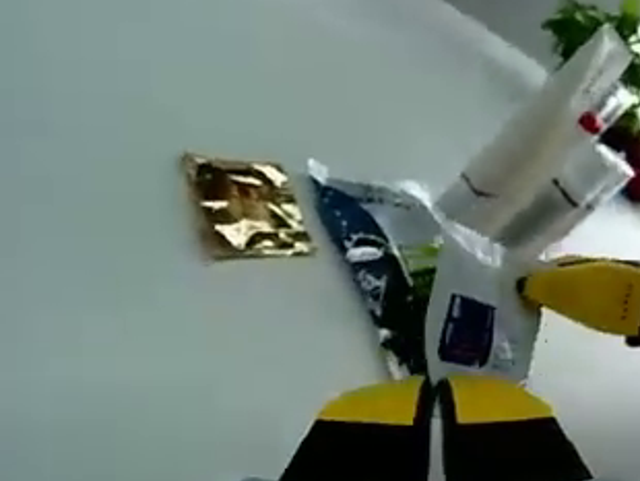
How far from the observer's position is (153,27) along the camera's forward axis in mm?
274

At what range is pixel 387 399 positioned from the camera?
96 mm

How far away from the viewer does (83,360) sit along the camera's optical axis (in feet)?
0.445

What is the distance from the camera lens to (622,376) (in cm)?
31.1

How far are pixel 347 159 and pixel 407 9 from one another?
621 mm

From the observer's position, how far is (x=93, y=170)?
18.4cm

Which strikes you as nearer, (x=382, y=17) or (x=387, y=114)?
(x=387, y=114)

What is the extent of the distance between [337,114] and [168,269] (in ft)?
0.683

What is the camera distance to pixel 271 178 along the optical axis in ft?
0.812

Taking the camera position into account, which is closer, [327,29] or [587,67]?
[587,67]

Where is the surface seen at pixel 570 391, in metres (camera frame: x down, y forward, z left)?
(0.114, 0.263, -0.172)

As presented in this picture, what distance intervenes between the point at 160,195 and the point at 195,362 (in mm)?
82

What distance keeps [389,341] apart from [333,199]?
0.303 ft

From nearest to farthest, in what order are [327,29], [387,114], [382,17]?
[387,114]
[327,29]
[382,17]

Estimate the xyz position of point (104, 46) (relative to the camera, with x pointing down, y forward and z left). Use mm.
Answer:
(-114, 234, 144)

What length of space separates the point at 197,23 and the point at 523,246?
1.003 ft

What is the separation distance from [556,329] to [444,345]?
23.1 cm

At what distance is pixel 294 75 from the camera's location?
340 mm

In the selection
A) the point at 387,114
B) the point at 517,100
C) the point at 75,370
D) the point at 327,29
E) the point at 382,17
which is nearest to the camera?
the point at 75,370

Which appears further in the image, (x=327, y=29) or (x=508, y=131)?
(x=327, y=29)

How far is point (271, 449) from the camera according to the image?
152 mm

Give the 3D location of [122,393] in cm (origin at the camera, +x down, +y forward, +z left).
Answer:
(5.4, 13.7, 7.2)

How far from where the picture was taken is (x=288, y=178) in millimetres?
256
